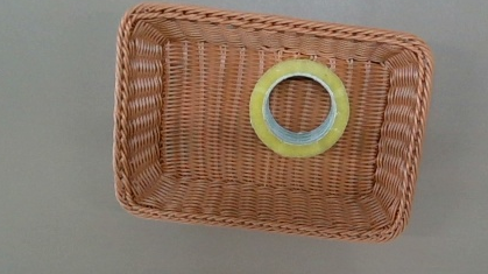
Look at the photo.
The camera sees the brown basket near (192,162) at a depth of 0.570 metres.
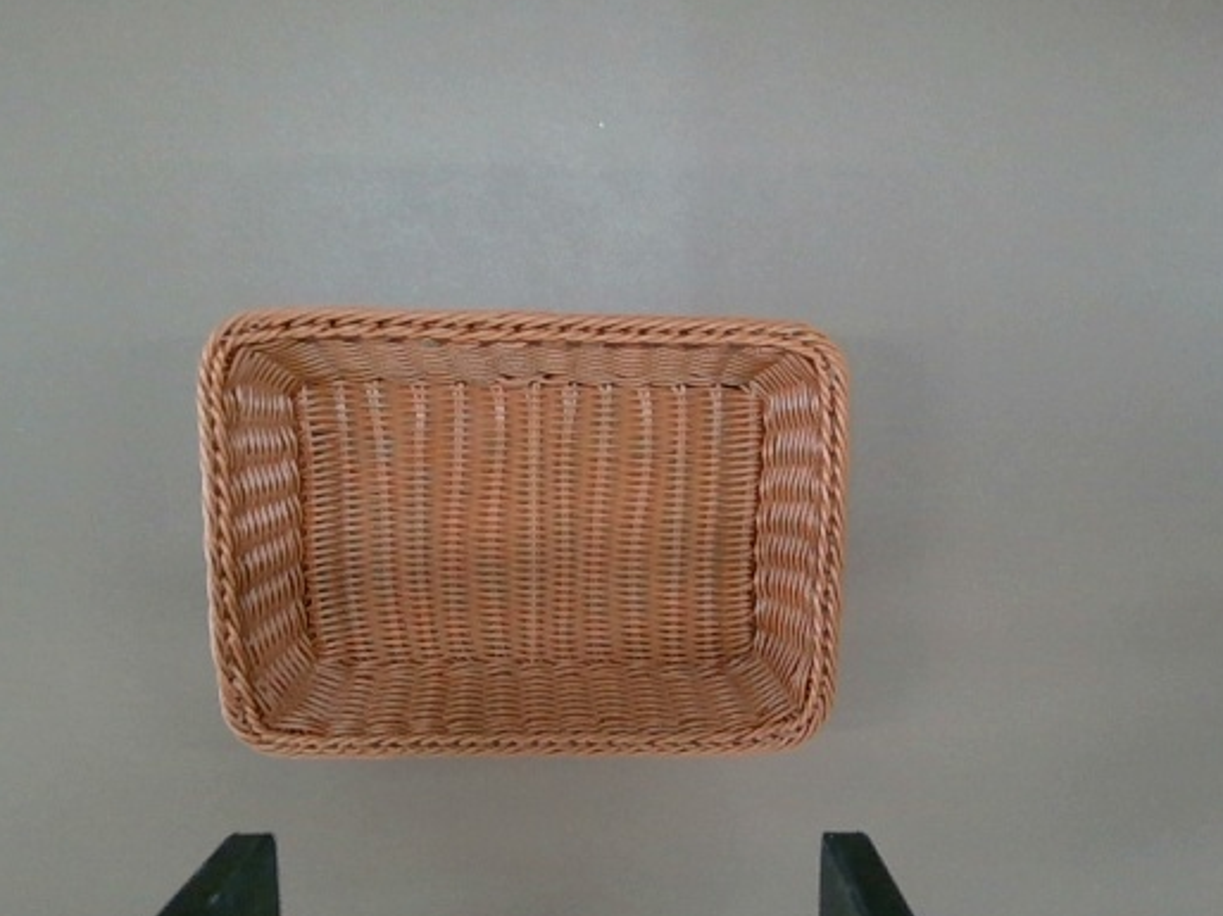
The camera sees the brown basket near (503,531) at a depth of 0.554 metres.
